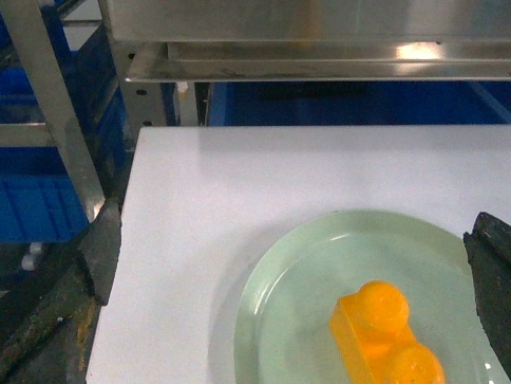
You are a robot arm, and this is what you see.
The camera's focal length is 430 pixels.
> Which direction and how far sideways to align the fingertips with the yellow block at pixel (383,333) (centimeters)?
5.6 cm right
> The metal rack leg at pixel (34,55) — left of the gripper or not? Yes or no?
yes
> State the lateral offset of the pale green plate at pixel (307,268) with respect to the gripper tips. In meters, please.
0.029 m right
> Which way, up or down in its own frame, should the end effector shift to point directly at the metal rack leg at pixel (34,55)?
down
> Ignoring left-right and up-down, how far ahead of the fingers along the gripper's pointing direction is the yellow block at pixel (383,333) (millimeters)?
around 56 mm
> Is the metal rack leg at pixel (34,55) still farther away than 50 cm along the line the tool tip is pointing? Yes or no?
no
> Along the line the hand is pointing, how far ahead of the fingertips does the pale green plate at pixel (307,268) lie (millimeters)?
around 127 mm
